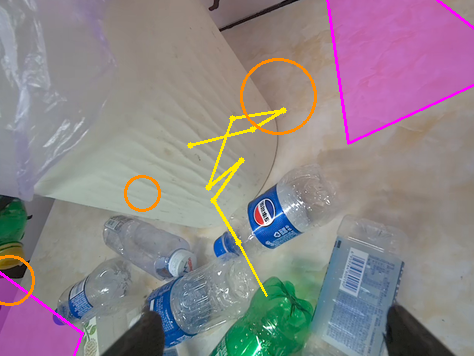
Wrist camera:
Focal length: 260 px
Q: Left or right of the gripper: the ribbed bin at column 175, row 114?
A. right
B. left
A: B
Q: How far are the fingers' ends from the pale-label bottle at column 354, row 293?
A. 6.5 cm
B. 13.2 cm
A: B
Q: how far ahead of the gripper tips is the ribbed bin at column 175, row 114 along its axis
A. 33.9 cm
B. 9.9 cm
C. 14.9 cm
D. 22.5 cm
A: C
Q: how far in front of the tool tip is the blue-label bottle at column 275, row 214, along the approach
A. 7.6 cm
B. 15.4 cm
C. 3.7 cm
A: B
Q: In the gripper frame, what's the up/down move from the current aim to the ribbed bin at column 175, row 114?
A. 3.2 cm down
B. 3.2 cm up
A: B
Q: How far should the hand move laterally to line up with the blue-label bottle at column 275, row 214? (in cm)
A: 0.5 cm to the right
